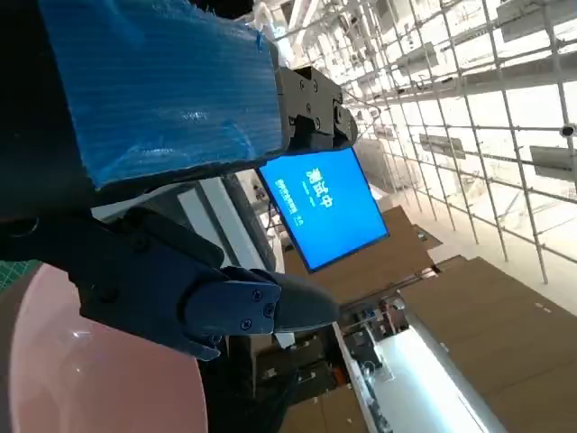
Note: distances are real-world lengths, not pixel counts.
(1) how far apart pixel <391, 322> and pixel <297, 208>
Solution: 7.7ft
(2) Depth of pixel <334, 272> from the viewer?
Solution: 10.3ft
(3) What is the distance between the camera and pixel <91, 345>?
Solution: 1.0ft
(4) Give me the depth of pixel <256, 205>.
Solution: 4.4ft
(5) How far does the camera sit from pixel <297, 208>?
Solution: 4.2ft
